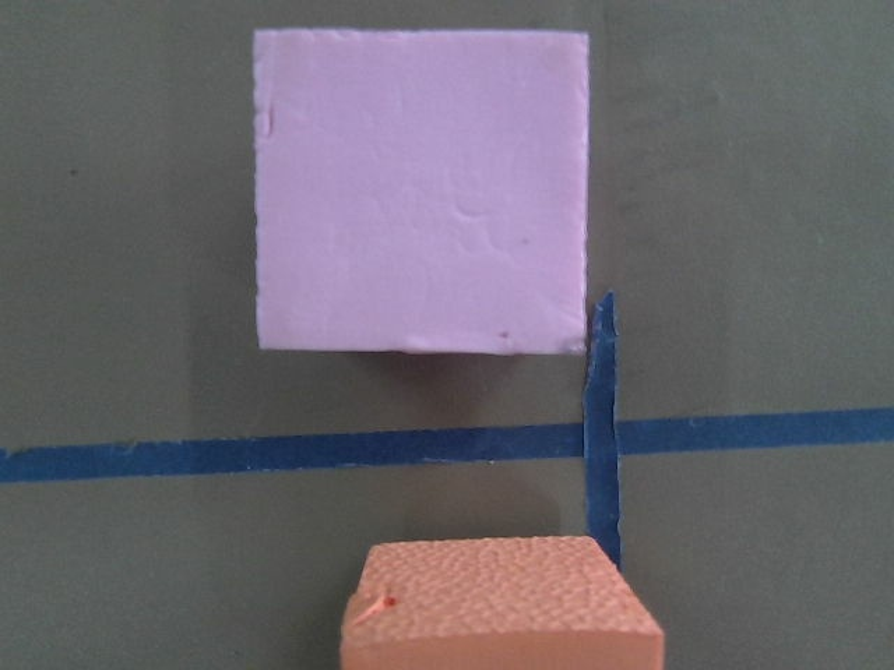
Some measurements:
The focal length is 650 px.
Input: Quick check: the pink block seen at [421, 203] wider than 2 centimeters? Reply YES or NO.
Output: YES
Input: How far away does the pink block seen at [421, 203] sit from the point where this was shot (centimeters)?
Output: 11.9 centimeters
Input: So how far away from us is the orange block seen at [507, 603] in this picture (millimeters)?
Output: 127 millimeters
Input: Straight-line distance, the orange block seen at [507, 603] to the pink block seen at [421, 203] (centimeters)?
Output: 7.9 centimeters
